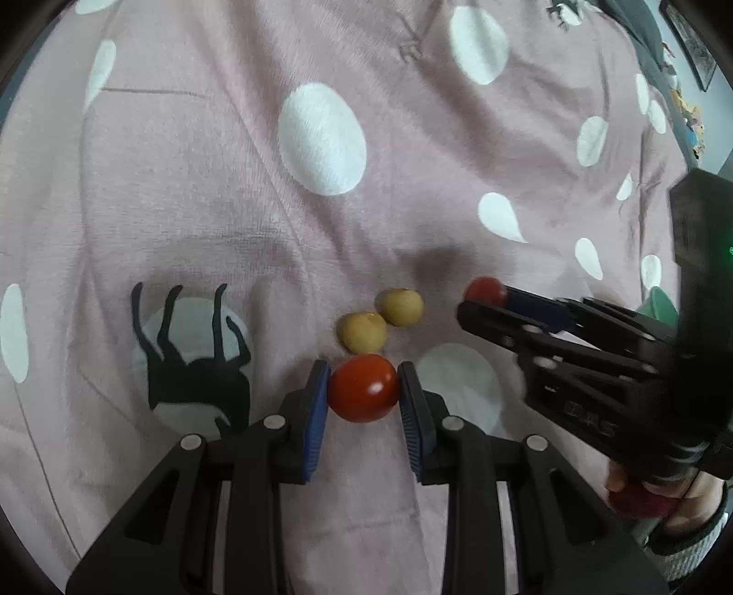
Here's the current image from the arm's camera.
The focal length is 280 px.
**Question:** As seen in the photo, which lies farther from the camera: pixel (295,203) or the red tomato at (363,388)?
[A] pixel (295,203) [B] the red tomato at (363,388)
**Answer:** A

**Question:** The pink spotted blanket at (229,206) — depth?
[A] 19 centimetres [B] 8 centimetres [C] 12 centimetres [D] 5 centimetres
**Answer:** C

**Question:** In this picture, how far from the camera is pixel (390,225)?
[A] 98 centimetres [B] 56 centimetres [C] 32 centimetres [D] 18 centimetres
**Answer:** D

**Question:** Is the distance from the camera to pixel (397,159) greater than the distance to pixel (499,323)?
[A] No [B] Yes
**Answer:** B

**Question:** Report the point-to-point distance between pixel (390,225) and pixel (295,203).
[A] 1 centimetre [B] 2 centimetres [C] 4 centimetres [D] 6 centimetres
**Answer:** D

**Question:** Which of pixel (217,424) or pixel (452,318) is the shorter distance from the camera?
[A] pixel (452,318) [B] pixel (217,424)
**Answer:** B

